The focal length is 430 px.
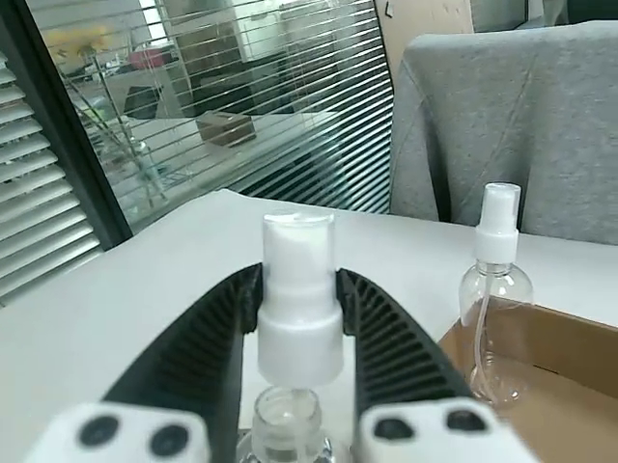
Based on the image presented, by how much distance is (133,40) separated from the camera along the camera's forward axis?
74.5cm

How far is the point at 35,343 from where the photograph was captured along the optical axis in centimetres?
51.2

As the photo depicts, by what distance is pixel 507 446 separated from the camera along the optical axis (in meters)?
0.07

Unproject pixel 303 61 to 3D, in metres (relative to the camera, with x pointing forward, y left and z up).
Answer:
(1.011, 0.027, 0.396)

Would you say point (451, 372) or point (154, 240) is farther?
point (154, 240)

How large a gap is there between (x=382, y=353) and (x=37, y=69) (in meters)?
0.69

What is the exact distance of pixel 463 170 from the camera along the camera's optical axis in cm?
53.0

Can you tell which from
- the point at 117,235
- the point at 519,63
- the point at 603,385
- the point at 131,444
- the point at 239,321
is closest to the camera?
the point at 131,444

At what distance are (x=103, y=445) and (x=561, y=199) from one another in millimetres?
488

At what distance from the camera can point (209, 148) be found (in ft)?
2.91

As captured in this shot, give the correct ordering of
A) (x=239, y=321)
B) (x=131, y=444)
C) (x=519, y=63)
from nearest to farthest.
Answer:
(x=131, y=444), (x=239, y=321), (x=519, y=63)

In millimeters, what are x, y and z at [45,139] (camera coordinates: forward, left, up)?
(644, 397, 136)

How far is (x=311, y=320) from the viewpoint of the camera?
0.419ft

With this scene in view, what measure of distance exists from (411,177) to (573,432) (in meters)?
0.36

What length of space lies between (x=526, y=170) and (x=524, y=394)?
264 millimetres

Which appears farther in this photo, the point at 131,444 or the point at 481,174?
the point at 481,174

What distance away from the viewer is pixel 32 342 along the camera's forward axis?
0.52m

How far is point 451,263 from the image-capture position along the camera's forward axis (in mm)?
480

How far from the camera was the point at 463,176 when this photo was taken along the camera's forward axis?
535mm

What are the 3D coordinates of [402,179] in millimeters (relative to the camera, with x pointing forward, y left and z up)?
(590, -118, 70)

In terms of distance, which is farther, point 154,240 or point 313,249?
point 154,240

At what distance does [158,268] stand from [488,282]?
494 mm

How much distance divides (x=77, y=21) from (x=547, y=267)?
2.420 feet
